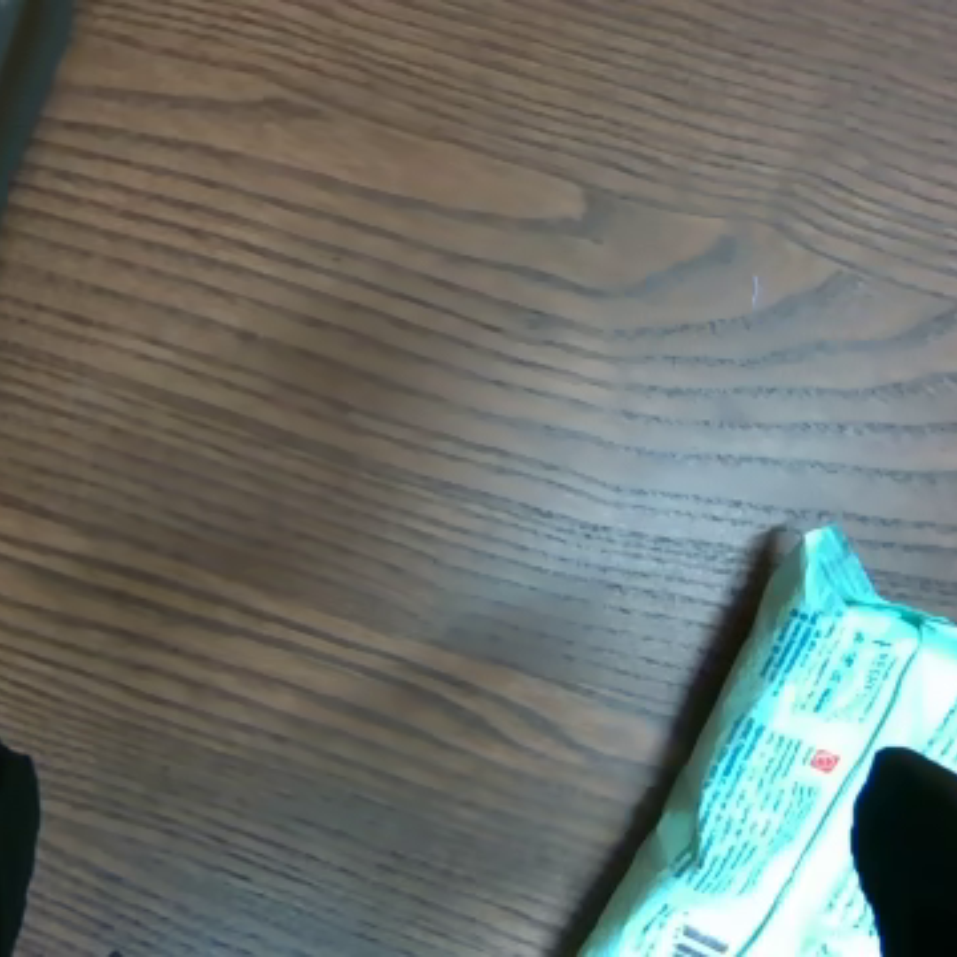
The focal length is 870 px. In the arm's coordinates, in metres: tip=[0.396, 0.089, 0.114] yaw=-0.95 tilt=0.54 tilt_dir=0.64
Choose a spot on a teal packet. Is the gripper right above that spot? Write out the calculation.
Teal packet: at (862, 676)
Spot straight below the gripper: (438, 658)
Error right in the picture ≈ 0.091 m
Error up in the picture ≈ 0.000 m
Picture right, in the arm's axes = (cos(yaw), sin(yaw)) = (cos(-0.95), sin(-0.95)) = (0.582, -0.813)
Picture up, in the arm's axes = (-sin(yaw), cos(yaw)) = (0.813, 0.582)
Move = error right × picture right + error up × picture up = 0.091 × (0.582, -0.813) + 0.000 × (0.813, 0.582) = (0.053, -0.074) m
New position = tip + move = (0.396, 0.089) + (0.053, -0.074) = (0.449, 0.015) m
Distance to move = √(0.053² + (-0.074)²) = 0.091 m
Lined up (within 0.02 m)? 0.091 ≥ 0.02, so no
